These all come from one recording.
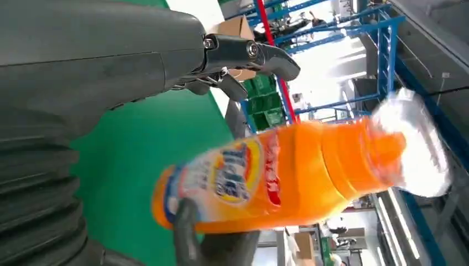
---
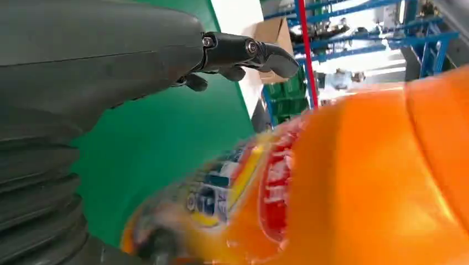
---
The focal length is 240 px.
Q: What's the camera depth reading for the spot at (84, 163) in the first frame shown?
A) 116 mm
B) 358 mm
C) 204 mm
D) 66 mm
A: B
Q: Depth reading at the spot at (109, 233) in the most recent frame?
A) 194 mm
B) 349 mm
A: B
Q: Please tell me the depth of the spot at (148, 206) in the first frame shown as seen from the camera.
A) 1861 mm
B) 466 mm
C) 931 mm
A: B
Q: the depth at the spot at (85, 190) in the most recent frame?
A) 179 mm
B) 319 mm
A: B
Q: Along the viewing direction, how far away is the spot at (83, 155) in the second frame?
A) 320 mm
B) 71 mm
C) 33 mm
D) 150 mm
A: A
